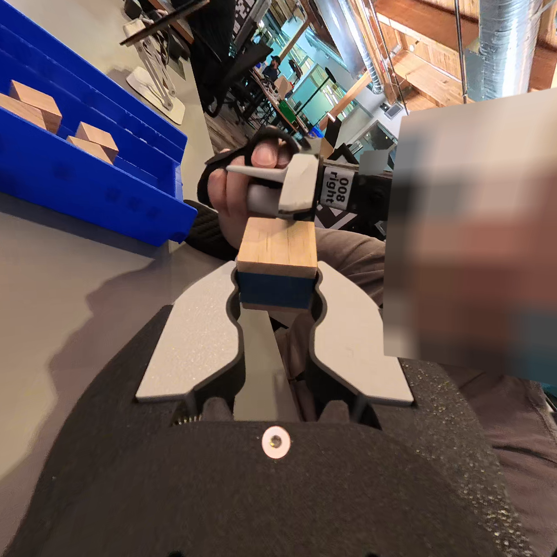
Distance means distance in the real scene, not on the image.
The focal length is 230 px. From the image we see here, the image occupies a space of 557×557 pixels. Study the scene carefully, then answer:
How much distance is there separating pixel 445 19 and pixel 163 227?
578.4 cm

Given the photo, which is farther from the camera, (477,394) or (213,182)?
(477,394)

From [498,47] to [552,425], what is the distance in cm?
350.9

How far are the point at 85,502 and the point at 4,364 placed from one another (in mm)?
234

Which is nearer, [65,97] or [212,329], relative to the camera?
[212,329]

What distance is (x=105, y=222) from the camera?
30.6cm

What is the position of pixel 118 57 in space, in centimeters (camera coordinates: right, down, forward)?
(-49.4, -68.5, 72.3)

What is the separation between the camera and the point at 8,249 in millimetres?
227

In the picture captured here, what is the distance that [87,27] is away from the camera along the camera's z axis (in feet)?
2.230

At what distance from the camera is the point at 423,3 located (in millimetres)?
3908

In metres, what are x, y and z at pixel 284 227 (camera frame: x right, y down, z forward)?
(0.003, -0.028, 0.130)

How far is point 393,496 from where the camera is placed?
4.2 cm

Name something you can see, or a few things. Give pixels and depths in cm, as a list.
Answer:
- blue bin (90,186): 26.1 cm
- wooden cube (277,247): 11.8 cm
- grey table (60,286): 24.1 cm

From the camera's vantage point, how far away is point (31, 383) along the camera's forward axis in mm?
189

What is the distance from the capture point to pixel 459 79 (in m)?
4.058

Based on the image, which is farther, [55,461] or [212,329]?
[212,329]

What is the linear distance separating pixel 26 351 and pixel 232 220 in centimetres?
21.1

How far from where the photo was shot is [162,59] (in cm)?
100.1
